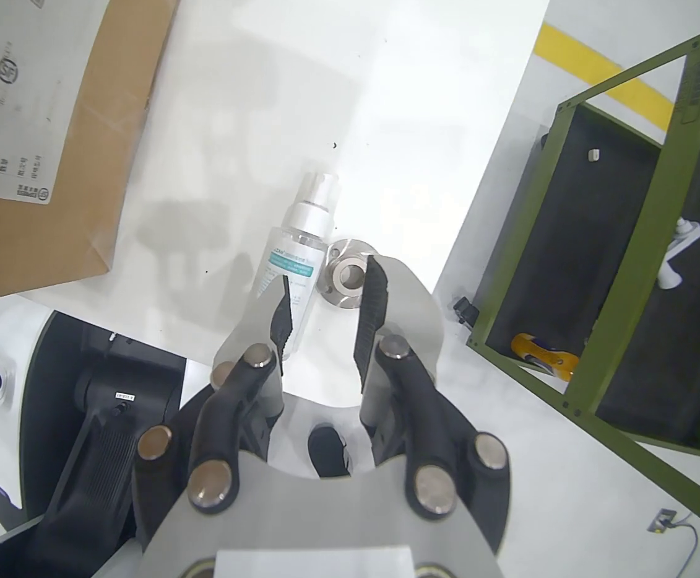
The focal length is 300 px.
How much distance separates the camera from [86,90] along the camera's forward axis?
148mm

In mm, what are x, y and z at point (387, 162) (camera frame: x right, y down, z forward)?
(27, -100, 236)

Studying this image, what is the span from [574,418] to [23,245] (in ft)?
2.257

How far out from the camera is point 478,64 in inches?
9.03

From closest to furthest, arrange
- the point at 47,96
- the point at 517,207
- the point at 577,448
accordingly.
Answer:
1. the point at 47,96
2. the point at 517,207
3. the point at 577,448

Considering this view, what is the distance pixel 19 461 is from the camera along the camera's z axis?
502mm

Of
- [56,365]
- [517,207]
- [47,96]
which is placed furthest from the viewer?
[517,207]

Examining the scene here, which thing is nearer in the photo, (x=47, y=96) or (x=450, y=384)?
(x=47, y=96)

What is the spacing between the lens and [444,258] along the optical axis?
255 mm

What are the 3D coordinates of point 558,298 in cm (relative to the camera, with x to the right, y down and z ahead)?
(55.8, 2.9, 82.0)

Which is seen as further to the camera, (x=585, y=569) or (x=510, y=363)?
(x=585, y=569)

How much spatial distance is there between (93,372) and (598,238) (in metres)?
1.280

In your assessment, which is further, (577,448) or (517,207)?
(577,448)

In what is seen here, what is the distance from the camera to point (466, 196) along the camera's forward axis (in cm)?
24.8

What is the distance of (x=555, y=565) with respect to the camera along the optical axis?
1.144 meters

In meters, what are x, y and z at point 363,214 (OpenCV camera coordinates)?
(0.008, -0.059, 0.241)

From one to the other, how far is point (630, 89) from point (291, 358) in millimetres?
1228

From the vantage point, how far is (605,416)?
0.533 metres

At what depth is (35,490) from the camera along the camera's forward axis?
530 millimetres

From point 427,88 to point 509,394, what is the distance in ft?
3.317

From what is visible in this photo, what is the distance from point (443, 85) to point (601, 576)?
1.974 metres

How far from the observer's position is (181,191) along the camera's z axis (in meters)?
0.222

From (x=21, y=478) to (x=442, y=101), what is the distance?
3.130ft
